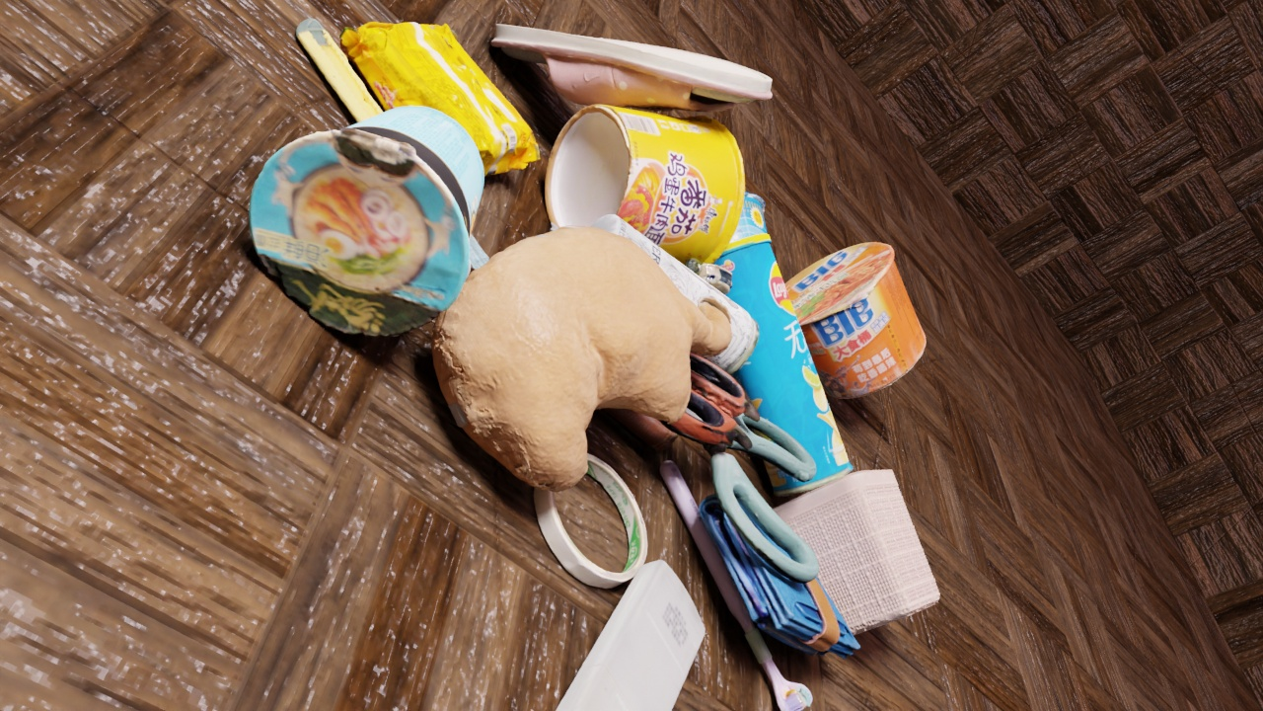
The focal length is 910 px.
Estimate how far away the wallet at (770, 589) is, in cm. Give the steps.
Opposite edges: (699, 515), (859, 647)
Physical size ≈ 14.5 cm
Size in the image = √((859 - 699)² + (647 - 515)²) = 207 px
Distance from the camera = focal length · physical size / size in the image = 910 · 14.5 / 207 = 63.7 cm
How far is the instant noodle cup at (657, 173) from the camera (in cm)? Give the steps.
Opposite edges: (544, 183), (744, 183)
Physical size ≈ 16.0 cm
Size in the image = 744 - 544 = 200 px
Distance from the camera = focal length · physical size / size in the image = 910 · 16.0 / 200 = 72.8 cm
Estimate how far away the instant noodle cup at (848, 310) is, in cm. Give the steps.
Opposite edges: (833, 253), (886, 387)
Physical size ≈ 15.2 cm
Size in the image = √((886 - 833)² + (387 - 253)²) = 144 px
Distance from the camera = focal length · physical size / size in the image = 910 · 15.2 / 144 = 96.1 cm
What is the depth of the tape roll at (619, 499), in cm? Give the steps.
Opposite edges: (545, 490), (610, 589)
Physical size ≈ 7.2 cm
Size in the image = √((610 - 545)² + (589 - 490)²) = 118 px
Distance from the camera = focal length · physical size / size in the image = 910 · 7.2 / 118 = 55.5 cm
